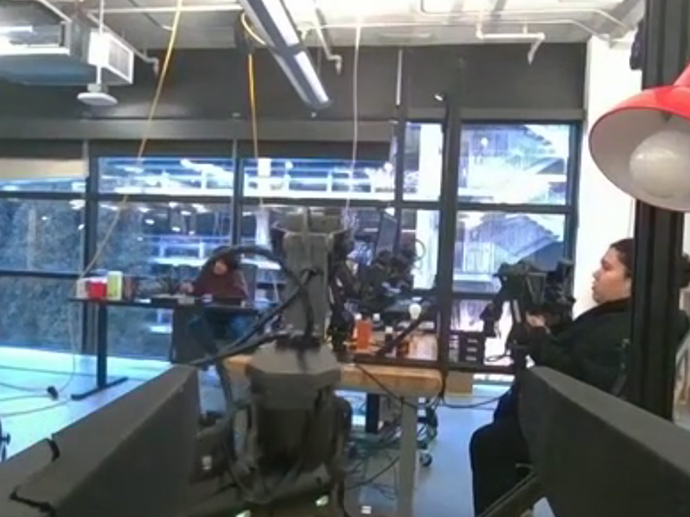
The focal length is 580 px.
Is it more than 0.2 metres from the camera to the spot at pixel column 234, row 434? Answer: Yes.
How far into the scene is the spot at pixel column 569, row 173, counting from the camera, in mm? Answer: Around 4643 millimetres.
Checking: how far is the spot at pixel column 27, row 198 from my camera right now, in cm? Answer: I'd estimate 501.9 centimetres.
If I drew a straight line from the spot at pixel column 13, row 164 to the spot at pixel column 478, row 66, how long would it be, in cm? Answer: The distance is about 409.5 centimetres.
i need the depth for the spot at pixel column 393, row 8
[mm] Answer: The depth is 4186 millimetres.
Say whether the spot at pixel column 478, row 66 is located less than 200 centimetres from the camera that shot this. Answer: No.
